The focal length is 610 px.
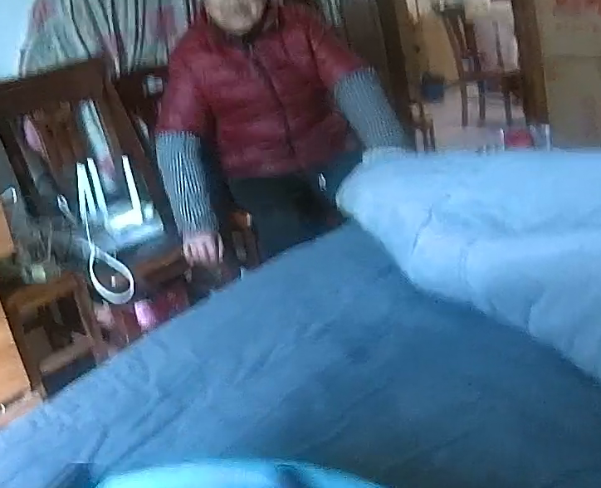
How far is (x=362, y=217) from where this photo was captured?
1.17 m

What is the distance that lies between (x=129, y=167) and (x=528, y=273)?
1.31m

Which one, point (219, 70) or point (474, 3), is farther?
point (474, 3)

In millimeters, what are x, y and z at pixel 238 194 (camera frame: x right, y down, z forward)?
(-171, -139, 1732)

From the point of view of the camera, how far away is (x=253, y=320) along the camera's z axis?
909mm

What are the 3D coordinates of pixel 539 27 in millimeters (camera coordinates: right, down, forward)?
(673, -604, 1547)

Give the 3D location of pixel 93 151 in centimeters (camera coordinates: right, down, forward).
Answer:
(-63.5, -30.1, 184.8)

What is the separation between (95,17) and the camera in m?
1.85

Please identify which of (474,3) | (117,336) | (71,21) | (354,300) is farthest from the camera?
(474,3)

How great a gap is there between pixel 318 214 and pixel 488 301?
1015 mm

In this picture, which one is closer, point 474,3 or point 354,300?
point 354,300

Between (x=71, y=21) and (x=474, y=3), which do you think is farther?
(x=474, y=3)

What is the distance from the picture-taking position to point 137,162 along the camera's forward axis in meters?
1.80

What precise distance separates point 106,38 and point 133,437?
5.188 feet

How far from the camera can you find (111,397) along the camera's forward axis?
75.7 centimetres

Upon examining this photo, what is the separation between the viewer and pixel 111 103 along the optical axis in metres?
1.87

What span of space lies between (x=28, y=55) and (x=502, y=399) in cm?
165.5

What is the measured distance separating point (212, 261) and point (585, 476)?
119.6cm

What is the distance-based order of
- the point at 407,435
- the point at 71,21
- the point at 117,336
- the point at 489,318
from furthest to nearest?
the point at 71,21 → the point at 117,336 → the point at 489,318 → the point at 407,435

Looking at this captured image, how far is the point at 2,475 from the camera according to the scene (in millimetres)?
614

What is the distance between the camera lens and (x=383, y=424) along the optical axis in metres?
0.64

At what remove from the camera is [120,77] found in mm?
1922

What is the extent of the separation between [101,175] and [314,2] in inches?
43.36
